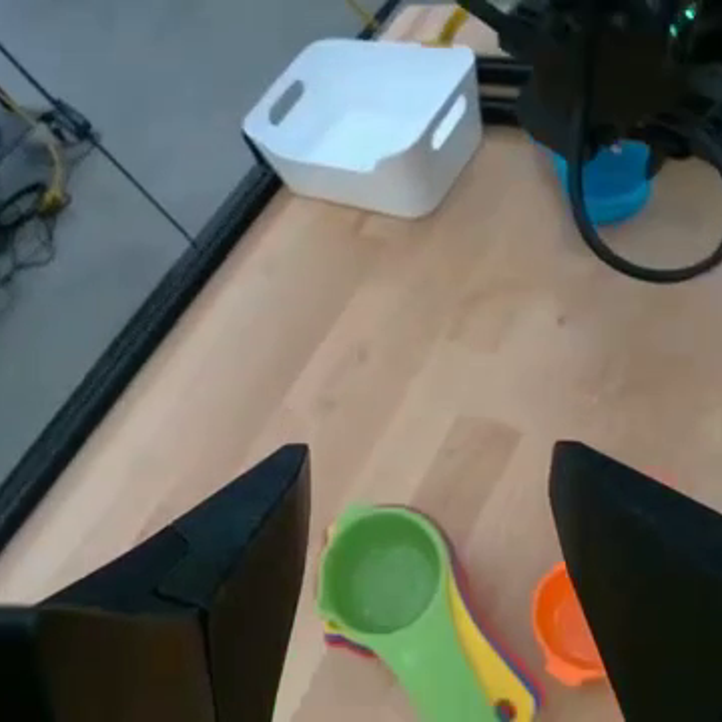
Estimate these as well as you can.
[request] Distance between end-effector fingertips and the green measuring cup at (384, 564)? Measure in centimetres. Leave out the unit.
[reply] 28.2
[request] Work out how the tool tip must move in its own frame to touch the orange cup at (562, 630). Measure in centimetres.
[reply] right 9.1, down 20.4, forward 19.0
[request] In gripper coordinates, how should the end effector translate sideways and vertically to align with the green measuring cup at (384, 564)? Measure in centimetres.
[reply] left 0.8, down 18.0
